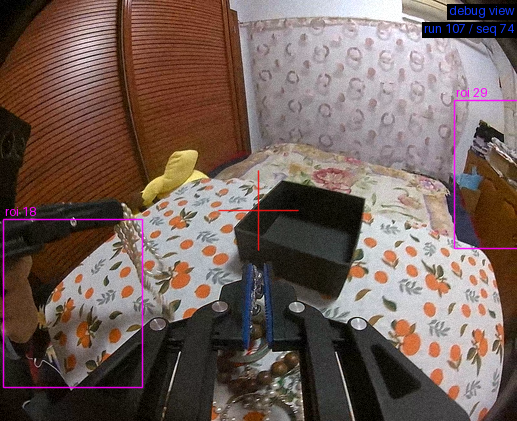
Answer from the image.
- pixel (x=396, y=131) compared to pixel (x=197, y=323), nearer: pixel (x=197, y=323)
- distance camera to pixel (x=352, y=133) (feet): 5.6
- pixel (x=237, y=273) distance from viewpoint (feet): 0.8
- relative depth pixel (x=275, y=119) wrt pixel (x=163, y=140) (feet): 4.0
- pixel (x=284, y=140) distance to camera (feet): 7.0
